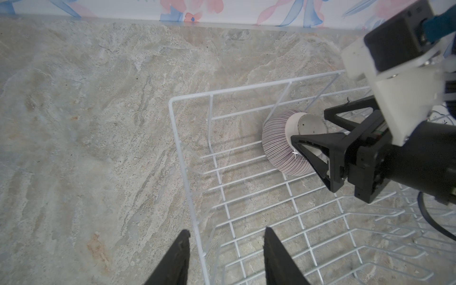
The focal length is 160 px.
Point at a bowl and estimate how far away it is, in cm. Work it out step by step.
Pixel: (278, 138)
Edges: (281, 172), (300, 112)
Apparent size = √((300 − 281)² + (172 − 112)²) = 63 px
True size ≈ 9.3 cm
Depth = focal length × true size / apparent size = 160 × 9.3 / 63 = 23.6 cm
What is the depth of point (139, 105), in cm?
29.1
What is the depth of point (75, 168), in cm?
24.8
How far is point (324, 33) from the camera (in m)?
0.420
